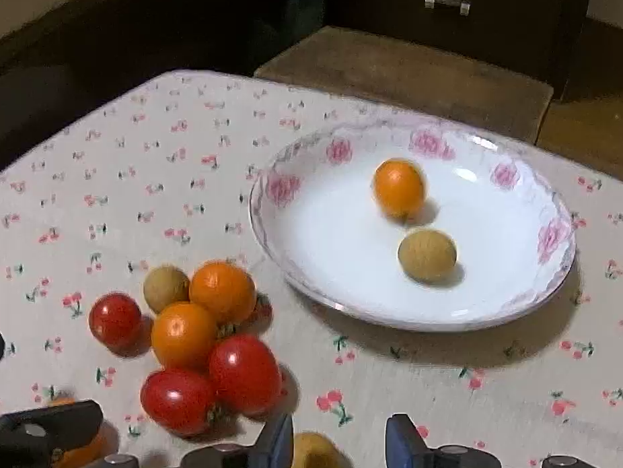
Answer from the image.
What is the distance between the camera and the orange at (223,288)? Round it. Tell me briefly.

24 centimetres.

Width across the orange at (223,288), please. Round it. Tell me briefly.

Something like 3 centimetres.

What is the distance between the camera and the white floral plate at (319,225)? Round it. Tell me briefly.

30 centimetres, roughly.

